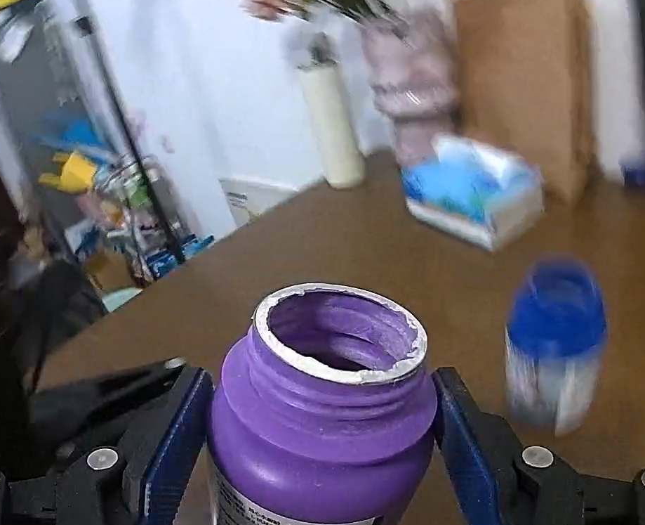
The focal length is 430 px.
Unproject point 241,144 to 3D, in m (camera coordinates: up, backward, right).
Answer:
(0.341, -1.204, -0.236)

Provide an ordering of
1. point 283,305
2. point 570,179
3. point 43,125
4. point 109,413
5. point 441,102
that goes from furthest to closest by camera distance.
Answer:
point 43,125
point 441,102
point 570,179
point 109,413
point 283,305

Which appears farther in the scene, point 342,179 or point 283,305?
point 342,179

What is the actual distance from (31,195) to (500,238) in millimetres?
2693

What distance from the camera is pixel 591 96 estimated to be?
1.518ft

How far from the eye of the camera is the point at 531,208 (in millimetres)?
438

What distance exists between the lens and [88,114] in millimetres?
2183

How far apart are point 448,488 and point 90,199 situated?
7.706 ft

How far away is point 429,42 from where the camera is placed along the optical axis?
522mm

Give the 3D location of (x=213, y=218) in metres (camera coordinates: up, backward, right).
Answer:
(0.173, -1.650, -0.426)

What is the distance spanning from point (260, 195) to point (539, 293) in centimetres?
110.7

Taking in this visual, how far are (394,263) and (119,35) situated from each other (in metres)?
1.616

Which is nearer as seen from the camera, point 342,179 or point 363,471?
point 363,471

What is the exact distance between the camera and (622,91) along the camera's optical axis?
0.425 metres

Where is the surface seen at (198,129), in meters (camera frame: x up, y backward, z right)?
(0.442, -1.353, -0.412)

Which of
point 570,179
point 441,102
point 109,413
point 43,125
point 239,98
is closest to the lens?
point 109,413

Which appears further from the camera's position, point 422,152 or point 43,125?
point 43,125

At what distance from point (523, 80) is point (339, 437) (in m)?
0.514

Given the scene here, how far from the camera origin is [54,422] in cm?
13.8

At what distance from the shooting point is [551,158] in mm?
465

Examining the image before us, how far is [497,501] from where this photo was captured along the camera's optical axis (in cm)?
6.6

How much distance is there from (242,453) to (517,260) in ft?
1.217

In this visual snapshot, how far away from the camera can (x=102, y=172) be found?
194.7 centimetres
